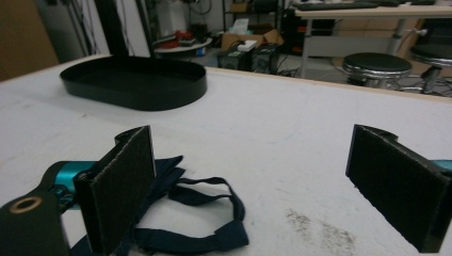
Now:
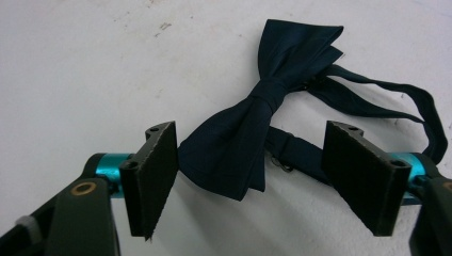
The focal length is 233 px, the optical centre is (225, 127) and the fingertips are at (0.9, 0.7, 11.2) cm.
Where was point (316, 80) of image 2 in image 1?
[171, 189]
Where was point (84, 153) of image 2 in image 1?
out of view
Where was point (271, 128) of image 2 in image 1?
[136, 229]
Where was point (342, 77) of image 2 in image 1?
[184, 183]
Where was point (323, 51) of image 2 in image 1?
[170, 171]
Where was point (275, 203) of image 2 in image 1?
out of view
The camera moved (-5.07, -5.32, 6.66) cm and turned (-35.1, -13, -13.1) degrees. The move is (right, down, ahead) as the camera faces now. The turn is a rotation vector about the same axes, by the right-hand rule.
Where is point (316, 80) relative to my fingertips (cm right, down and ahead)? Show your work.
In image 1: (171, 189)
Lens distortion: small
Without the rotation = (171, 189) rotated by (35.1, 13, 13.1) degrees = (229, 34)
Shift in x = 229 - 316 = -87 px
Pixels from centre = 229 - 225 = 4 px
Depth = (focal length * move right - pixels from centre * move ahead) / shift = (233 * (-5.07) - 4 * 6.66) / (-87) = (-1181.31 - 26.64) / (-87) = -1207.95 / (-87) = 13.9 cm
Right of the camera = (x - centre x) * depth / focal length = (316 - 225) * 13.9 / 233 = 5.4 cm
Down from the camera = (y - centre y) * depth / focal length = (80 - 127) * 13.9 / 233 = -2.8 cm
From the fingertips = (right, down, depth) - fingertips = (5.4, -2.8, 13.9) - (0.9, 0.7, 11.2) = (4.5, -3.5, 2.7) cm
Would the fingertips close on that exact spot? no
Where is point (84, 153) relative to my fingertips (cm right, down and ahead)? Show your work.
In image 1: out of view, so can't triangulate
Depth ~ 13.9 cm
Right of the camera = (x - centre x) * depth / focal length = (84 - 225) * 13.9 / 233 = -8.4 cm
Down from the camera = (y - centre y) * depth / focal length = (153 - 127) * 13.9 / 233 = 1.6 cm
From the fingertips = (right, down, depth) - fingertips = (-8.4, 1.6, 13.9) - (0.9, 0.7, 11.2) = (-9.3, 0.9, 2.7) cm
Would the fingertips close on that exact spot? no
